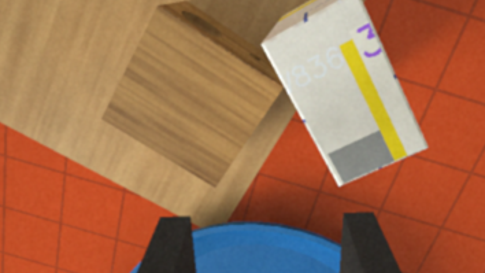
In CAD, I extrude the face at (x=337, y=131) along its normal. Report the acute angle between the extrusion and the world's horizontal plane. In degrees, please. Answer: 90°
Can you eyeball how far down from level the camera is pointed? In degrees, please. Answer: 67°
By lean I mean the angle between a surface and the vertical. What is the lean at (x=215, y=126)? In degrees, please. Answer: 90°
